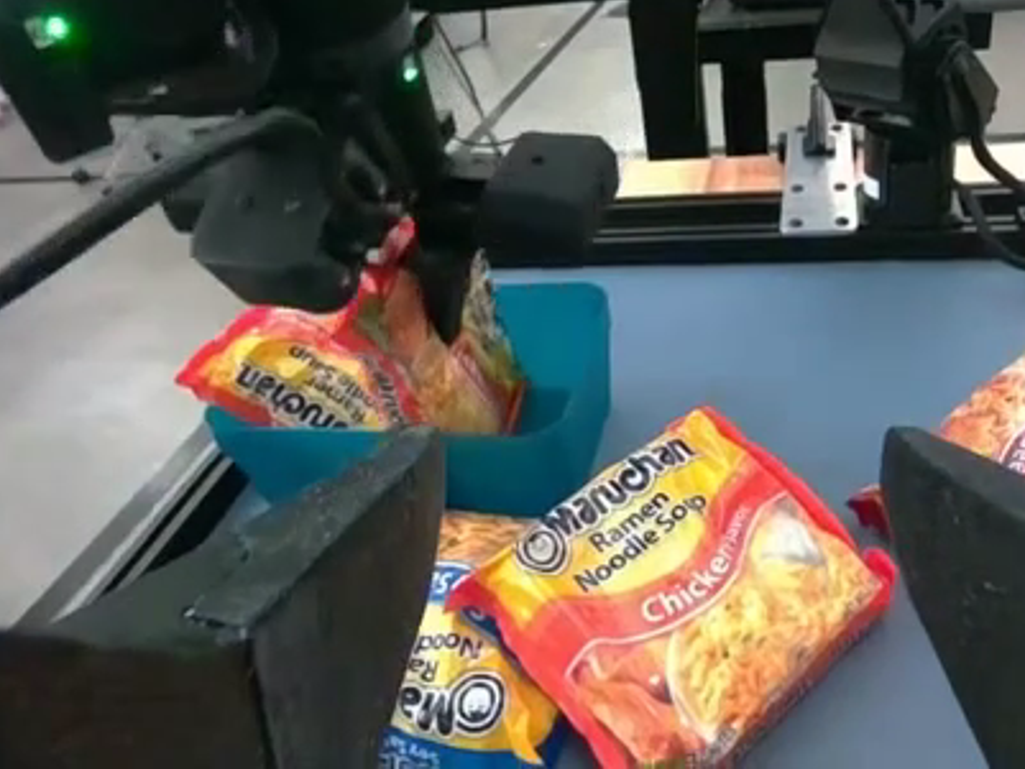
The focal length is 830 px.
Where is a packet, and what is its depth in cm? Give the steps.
Position in the image: (681, 593)
Edges: (581, 489), (787, 705)
Apparent size = √((787 − 581)² + (705 − 489)²) = 298 px
Actual size ≈ 10.8 cm
Depth = focal length × actual size / apparent size = 830 × 10.8 / 298 = 30.1 cm
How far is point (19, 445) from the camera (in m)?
2.02
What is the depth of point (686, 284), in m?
0.56
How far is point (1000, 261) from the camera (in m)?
0.52
